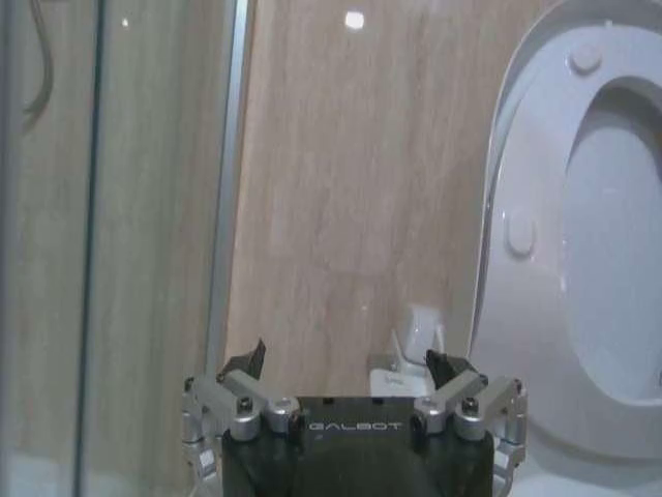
Of the spot at pixel x=59, y=410 and the spot at pixel x=291, y=124, the more remote from the camera is the spot at pixel x=291, y=124.
The actual distance between the spot at pixel x=59, y=410 and the spot at pixel x=589, y=462 is close to 24.2 inches.
In this image, the depth of the spot at pixel x=42, y=318 is roughly 11.7 inches.
The spot at pixel x=589, y=462 sits 17.3 inches from the camera.
The distance of the spot at pixel x=256, y=93 from the spot at pixel x=184, y=360 is about 15.8 inches.
Looking through the camera, the spot at pixel x=184, y=360 is about 24.1 inches away.
The estimated depth of the spot at pixel x=476, y=346 from the camera is 15.7 inches.
